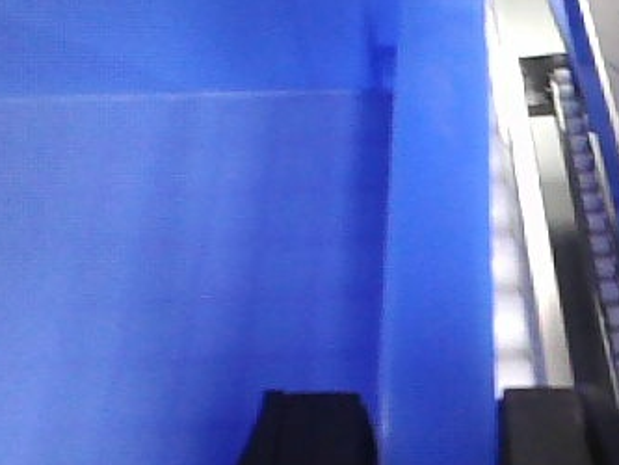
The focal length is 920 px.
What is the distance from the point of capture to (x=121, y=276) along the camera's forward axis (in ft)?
1.020

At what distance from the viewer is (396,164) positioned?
4.47 inches

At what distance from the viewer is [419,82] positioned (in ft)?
0.405

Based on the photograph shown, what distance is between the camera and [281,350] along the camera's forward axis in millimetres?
304

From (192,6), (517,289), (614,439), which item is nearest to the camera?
(614,439)

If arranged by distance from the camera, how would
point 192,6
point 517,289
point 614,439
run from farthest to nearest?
point 517,289 → point 192,6 → point 614,439

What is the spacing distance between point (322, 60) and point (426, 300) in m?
0.221

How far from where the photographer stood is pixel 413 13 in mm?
134

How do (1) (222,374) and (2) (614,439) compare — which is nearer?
(2) (614,439)

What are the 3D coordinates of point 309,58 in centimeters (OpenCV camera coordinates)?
(0.0, -6.0, 31.7)

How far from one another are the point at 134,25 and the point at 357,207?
10.5 centimetres

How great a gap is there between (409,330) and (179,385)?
20.0 centimetres

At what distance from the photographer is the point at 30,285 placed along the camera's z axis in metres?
0.302

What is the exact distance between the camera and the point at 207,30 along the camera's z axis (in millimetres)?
301

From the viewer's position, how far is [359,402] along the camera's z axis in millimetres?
106

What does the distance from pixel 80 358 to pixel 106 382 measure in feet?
0.039

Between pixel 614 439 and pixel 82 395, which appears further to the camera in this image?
pixel 82 395

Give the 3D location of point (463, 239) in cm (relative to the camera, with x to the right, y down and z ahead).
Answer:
(2.1, 0.1, 12.3)

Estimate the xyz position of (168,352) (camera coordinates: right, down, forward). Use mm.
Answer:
(-44, 38, 295)

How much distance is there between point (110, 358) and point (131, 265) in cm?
3.4

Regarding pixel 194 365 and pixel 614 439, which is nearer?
pixel 614 439

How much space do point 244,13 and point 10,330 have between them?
0.122 m

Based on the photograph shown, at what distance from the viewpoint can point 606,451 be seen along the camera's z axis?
0.303ft
